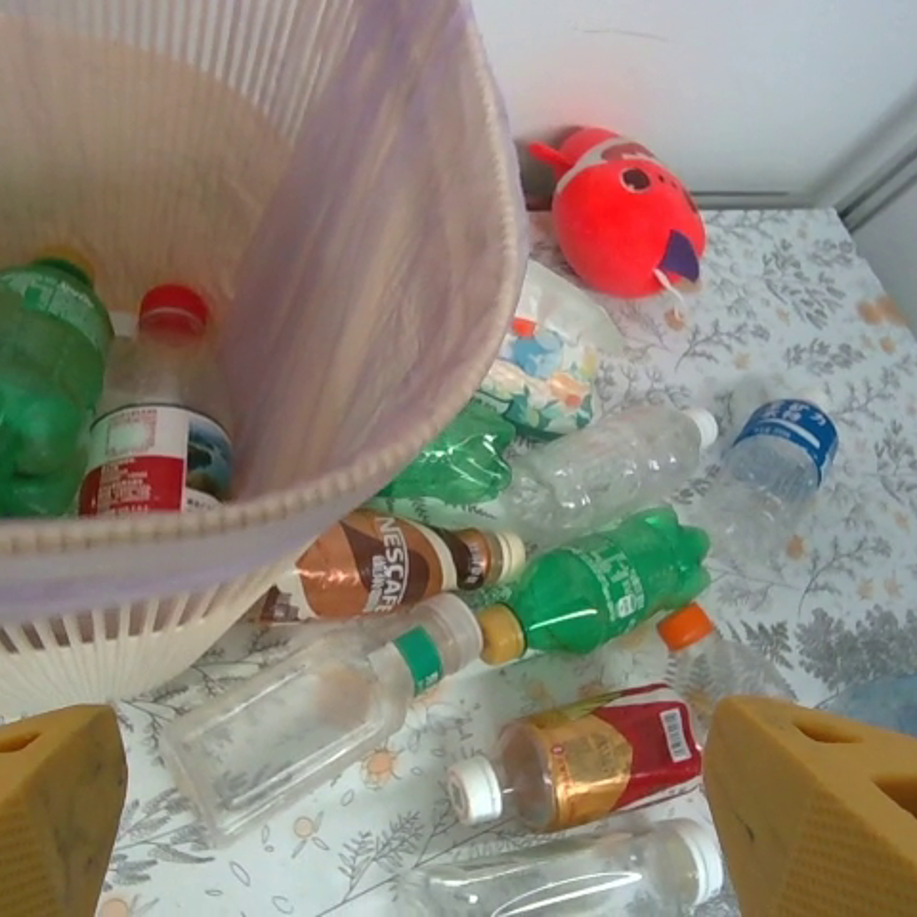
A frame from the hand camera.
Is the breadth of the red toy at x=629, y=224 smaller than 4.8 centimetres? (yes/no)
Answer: no
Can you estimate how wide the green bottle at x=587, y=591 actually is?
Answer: My estimate is 0.055 metres.
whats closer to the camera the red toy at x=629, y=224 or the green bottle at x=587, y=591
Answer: Pretty sure it's the green bottle.
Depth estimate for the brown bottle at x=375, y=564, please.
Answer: That's 0.376 metres.
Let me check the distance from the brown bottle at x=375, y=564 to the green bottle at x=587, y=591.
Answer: That's roughly 0.122 metres.
